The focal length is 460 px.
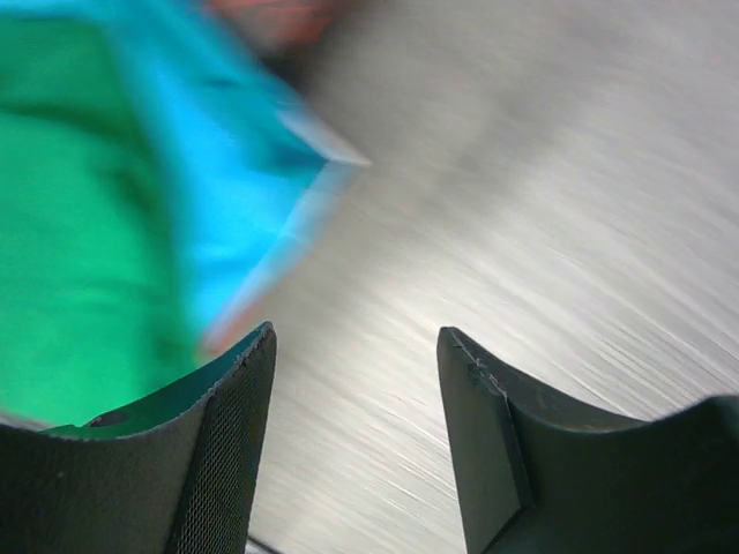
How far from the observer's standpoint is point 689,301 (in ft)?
0.78

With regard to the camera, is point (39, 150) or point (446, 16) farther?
point (446, 16)

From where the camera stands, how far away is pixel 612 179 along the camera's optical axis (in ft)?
0.72

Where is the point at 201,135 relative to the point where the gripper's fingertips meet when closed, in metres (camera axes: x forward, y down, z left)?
(0.031, -0.076, 0.064)

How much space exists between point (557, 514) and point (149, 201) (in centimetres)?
18.6

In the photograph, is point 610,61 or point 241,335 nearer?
point 610,61

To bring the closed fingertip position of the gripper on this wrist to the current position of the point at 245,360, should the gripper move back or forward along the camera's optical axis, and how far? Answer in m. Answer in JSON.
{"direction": "back", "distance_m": 0.035}

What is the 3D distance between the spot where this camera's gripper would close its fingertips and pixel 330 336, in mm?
125

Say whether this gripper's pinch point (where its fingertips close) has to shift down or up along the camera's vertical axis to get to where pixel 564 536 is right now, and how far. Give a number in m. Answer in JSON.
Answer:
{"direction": "down", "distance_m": 0.019}

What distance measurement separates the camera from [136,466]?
57 millimetres

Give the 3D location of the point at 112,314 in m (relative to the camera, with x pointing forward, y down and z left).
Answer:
(0.215, 0.017, 0.123)

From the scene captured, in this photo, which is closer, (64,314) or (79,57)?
(79,57)

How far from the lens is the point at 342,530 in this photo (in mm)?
332

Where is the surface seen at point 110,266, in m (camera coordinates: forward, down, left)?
(0.204, -0.006, 0.118)

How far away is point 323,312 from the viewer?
0.27 m

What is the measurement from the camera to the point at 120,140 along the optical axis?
0.18 metres

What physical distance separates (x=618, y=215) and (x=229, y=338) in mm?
230

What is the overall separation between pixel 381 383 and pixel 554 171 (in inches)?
6.13

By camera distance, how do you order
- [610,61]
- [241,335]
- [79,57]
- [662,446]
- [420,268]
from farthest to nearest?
[241,335] > [420,268] > [610,61] > [79,57] > [662,446]

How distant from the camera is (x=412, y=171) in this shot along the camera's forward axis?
0.23 metres

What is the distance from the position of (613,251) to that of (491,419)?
18.1 cm

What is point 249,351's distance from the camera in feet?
0.40

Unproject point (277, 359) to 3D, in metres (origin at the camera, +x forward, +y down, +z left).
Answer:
(0.282, 0.050, 0.058)

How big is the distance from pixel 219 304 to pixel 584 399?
0.707ft

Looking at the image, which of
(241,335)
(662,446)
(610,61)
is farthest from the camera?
(241,335)

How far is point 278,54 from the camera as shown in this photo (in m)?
0.22

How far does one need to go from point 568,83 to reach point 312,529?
334 mm
